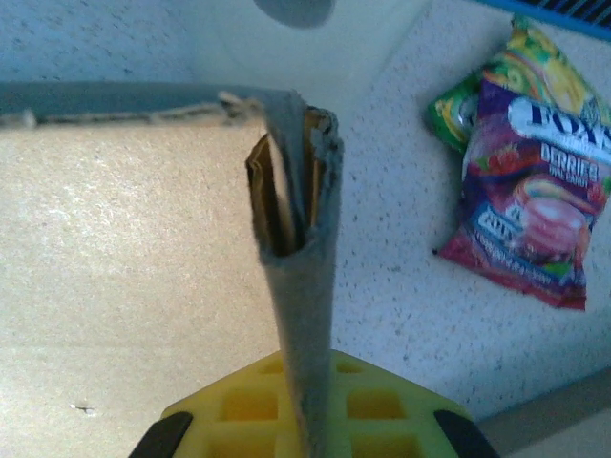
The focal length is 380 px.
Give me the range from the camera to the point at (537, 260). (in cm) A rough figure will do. approximately 26 cm
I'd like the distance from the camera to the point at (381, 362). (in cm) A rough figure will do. approximately 25 cm
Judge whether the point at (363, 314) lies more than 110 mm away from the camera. yes
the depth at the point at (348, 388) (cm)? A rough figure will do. approximately 7 cm
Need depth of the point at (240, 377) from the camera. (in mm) approximately 76 mm
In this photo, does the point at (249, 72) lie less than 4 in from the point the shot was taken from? no
